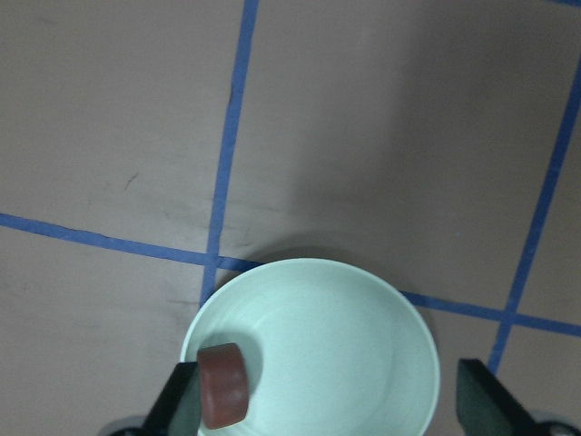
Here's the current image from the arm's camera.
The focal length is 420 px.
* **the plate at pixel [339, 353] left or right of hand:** right
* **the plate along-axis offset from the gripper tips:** 7 inches
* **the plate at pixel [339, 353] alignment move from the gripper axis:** 1 inch to the right and 3 inches down
